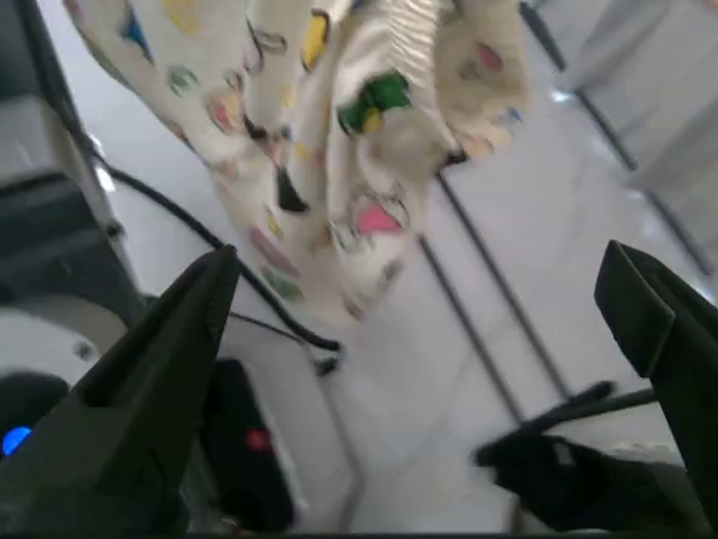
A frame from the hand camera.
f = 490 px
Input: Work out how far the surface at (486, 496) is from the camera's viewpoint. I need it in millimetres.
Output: 1004 mm
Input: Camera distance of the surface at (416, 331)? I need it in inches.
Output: 44.4 in
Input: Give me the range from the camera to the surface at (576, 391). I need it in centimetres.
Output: 113.1 cm
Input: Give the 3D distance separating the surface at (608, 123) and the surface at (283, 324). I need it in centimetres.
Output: 118.1 cm
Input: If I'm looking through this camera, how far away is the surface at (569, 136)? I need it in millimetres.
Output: 1464 mm
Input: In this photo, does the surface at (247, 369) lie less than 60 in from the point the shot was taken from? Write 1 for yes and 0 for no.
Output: 1
